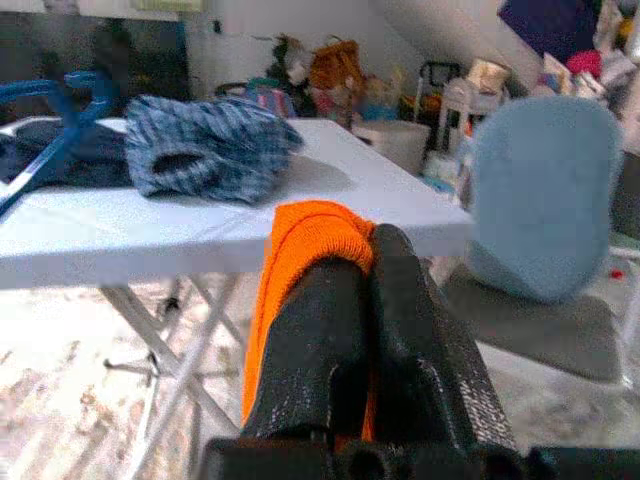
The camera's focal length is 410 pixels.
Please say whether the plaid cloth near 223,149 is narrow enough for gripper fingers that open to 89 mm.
No
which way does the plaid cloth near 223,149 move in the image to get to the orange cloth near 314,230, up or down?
Down
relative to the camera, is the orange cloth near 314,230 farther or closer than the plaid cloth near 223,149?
Closer
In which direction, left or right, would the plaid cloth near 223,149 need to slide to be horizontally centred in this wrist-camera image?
Right
